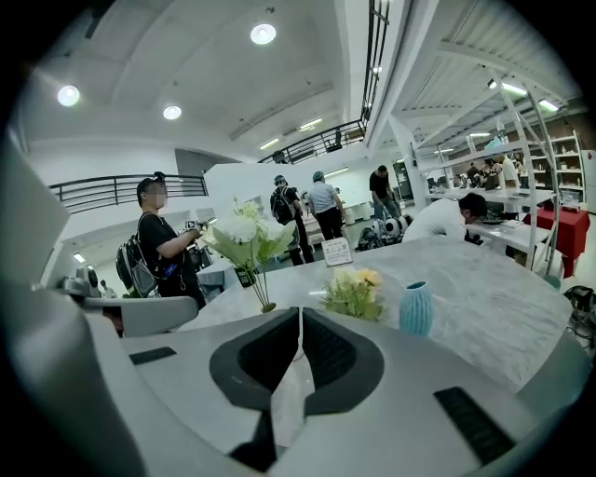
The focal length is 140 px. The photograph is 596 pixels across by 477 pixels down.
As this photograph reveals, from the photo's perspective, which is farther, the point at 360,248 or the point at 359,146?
the point at 359,146

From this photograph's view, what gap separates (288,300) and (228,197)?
4.086 meters

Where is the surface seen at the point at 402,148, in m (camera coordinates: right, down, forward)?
(1.835, -1.673, 1.964)

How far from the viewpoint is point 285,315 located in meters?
0.096

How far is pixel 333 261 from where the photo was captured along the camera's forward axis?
2.008 ft

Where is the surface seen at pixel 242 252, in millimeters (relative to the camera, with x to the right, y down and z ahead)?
(-94, 18, 212)

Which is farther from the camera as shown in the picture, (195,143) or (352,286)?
(195,143)

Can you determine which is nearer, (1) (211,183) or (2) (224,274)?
(2) (224,274)

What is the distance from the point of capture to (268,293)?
0.545 m

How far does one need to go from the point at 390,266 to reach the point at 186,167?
568.6 centimetres

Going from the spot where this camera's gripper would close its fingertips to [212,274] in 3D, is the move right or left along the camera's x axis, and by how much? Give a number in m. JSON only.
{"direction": "left", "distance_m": 0.909}

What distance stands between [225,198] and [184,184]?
158.3 centimetres

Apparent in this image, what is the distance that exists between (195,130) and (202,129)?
0.971 ft

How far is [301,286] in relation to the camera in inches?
20.84

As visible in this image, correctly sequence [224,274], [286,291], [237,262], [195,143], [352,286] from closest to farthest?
[237,262] < [352,286] < [286,291] < [224,274] < [195,143]

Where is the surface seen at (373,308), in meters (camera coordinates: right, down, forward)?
(0.136, 0.130, 0.235)

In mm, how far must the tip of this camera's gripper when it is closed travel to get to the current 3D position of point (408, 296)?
175

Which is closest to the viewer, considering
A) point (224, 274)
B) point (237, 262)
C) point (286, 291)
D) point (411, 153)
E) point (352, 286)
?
point (237, 262)

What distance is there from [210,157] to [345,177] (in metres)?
5.045

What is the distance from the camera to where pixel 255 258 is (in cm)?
23.5

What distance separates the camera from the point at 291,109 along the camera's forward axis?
4.030 metres

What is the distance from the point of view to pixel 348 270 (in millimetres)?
312

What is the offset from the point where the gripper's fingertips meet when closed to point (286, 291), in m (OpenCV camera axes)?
(-0.053, 0.144, 0.419)

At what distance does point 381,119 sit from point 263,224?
364.3 centimetres

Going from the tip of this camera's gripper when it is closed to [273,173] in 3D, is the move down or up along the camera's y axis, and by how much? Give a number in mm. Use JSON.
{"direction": "up", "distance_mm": 1888}

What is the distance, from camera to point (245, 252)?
215 millimetres

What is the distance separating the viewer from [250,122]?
4421 mm
